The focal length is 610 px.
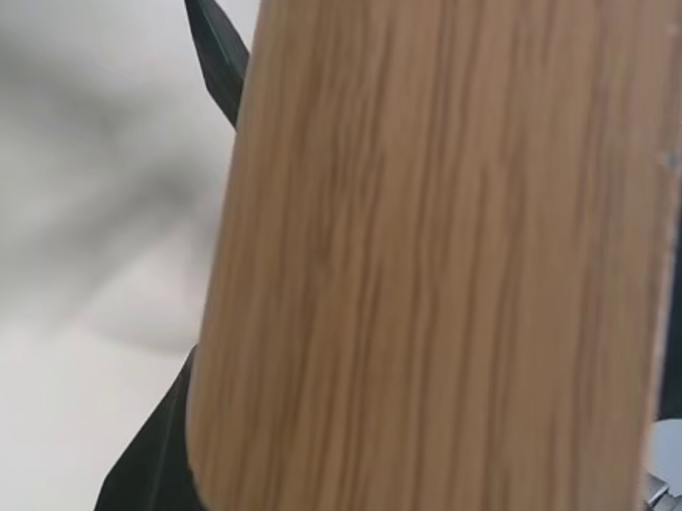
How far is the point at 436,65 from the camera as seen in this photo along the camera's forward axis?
56 mm

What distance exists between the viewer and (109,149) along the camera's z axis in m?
0.308

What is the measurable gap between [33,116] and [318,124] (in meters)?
0.256

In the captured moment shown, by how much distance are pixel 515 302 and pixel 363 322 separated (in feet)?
0.041

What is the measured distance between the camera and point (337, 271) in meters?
0.053

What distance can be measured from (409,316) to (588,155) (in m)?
0.020

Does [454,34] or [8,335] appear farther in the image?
[8,335]

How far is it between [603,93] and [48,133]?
0.271 metres

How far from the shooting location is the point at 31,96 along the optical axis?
0.887 ft

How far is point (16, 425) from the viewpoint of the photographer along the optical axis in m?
0.215

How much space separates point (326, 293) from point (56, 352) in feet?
0.736

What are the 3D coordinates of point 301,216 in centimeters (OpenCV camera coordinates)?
(-0.4, -0.3, 5.5)

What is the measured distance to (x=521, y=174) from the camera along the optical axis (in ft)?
0.175

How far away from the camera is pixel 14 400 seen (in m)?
0.217

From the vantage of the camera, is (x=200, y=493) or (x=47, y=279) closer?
(x=200, y=493)

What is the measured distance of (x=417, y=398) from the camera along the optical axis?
51mm

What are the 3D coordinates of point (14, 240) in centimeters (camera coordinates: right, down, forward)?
(-13.1, -0.6, 23.8)

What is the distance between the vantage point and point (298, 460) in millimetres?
52

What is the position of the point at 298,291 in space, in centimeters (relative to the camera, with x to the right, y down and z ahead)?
(-0.4, 0.3, 5.3)

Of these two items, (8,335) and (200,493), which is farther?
(8,335)
